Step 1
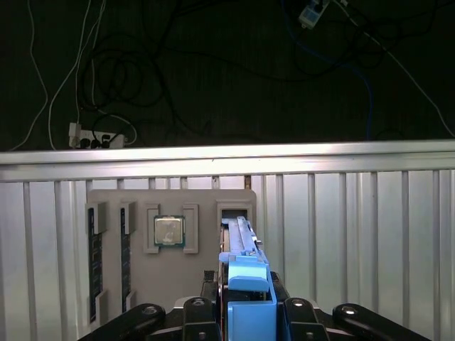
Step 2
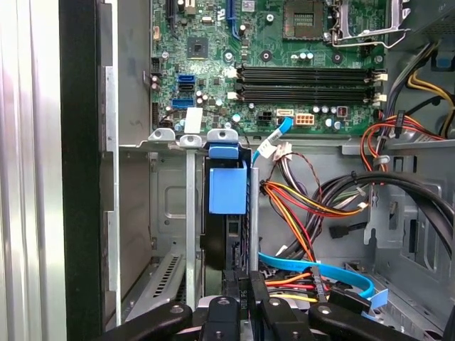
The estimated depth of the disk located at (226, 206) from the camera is 0.161m.
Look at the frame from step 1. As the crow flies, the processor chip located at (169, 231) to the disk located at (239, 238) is 0.161m.
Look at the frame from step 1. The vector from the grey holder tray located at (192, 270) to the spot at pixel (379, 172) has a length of 0.265m.
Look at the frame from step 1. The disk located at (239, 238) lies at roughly 0.194m from the camera.
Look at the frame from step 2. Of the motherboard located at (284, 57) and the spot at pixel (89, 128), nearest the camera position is the spot at pixel (89, 128).
